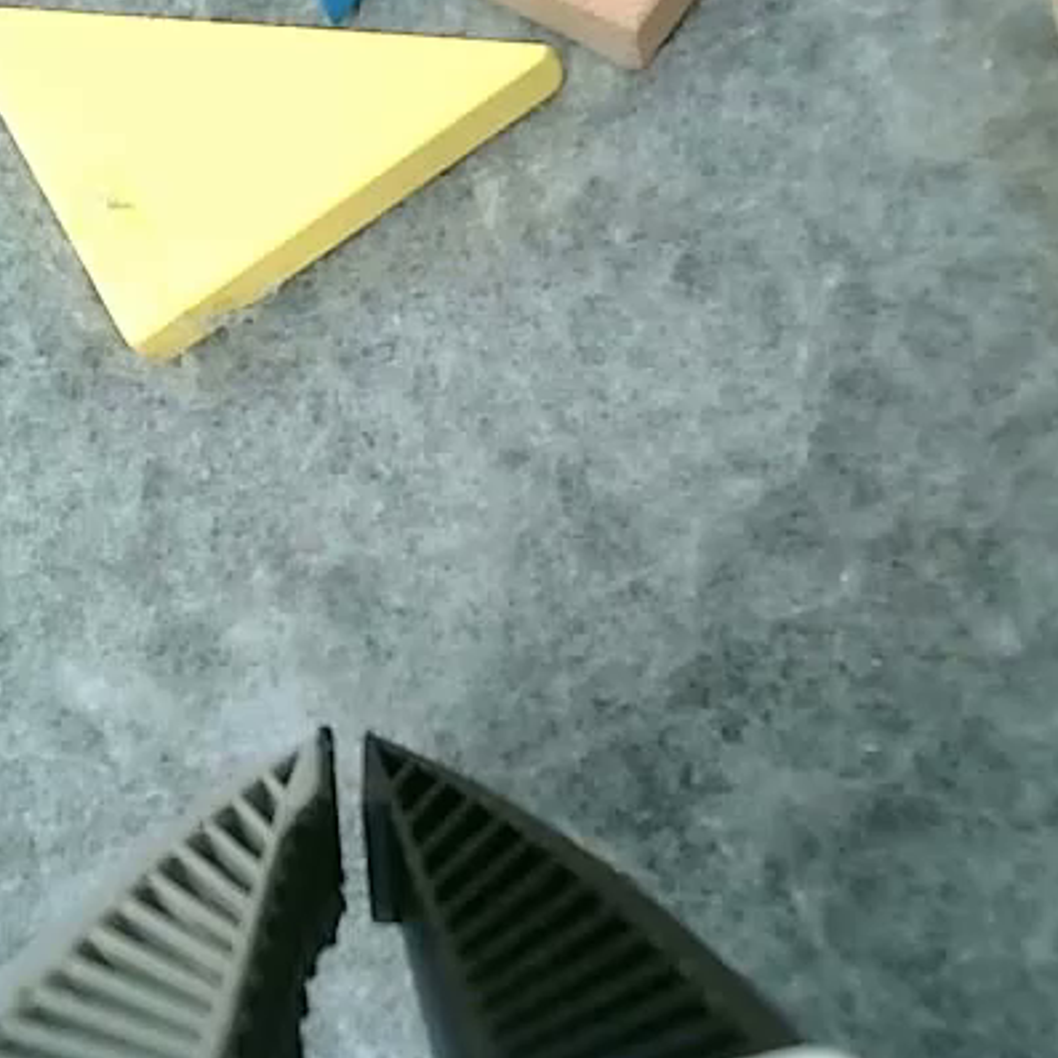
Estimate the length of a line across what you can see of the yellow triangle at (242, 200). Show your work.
Actual span ≈ 3.8 cm
Endpoints: (235, 315), (254, 26)
Span in pixels = sqrt((254 - 235)^2 + (315 - 26)^2) = 290 px
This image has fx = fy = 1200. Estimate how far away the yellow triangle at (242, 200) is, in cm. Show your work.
Distance = focal length * actual span / span in pixels = 1200 * 3.8 / 290 = 15.7 cm
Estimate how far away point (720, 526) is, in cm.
13.9
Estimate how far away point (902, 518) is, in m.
0.134
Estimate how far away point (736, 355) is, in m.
0.142
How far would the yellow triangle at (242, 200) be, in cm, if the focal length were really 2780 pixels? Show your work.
Distance = focal length * actual span / span in pixels = 2780 * 3.8 / 290 = 36.4 cm
